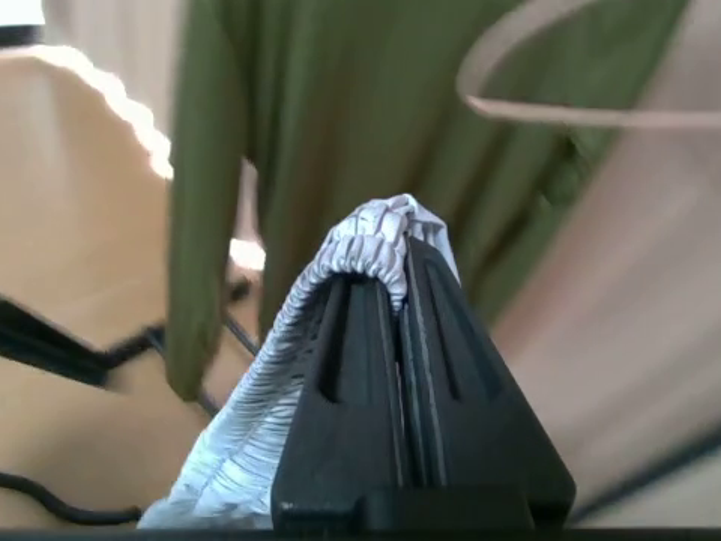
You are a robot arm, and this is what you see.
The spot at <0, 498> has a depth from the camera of 0.78 m.
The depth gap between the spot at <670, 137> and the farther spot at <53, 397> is 0.36 m.
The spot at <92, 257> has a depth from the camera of 1.11 m.
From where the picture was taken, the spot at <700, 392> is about 0.62 m away.
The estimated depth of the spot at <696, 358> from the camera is 0.61 m.
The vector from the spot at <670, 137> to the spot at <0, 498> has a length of 1.07 m.
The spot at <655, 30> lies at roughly 0.40 m from the camera.
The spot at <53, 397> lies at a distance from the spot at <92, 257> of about 0.35 m.
